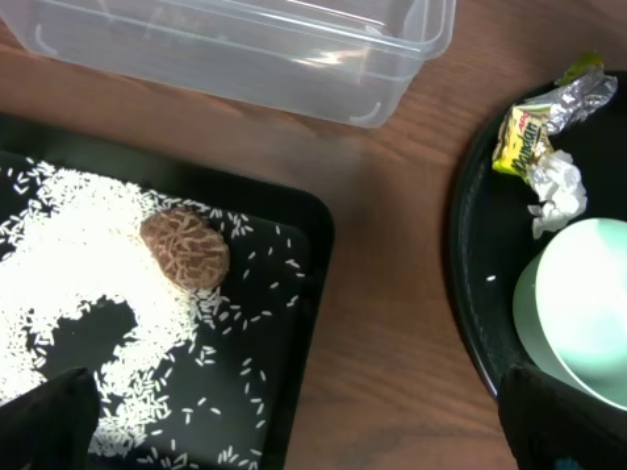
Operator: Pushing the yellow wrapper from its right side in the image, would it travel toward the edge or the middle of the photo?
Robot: the middle
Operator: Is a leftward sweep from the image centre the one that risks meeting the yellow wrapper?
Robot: no
